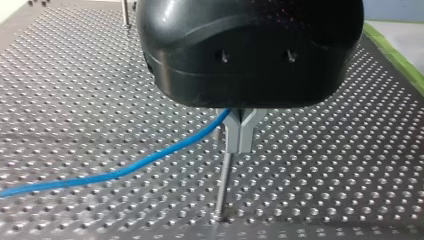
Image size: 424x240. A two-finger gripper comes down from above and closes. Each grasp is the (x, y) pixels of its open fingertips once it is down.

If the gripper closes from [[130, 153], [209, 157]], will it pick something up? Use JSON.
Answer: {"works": true}

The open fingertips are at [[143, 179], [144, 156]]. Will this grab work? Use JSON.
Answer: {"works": true}

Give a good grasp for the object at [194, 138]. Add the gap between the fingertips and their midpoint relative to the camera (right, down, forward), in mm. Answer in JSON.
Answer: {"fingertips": [[143, 187], [145, 150]], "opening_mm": 56, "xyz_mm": [-80, 43, 342]}

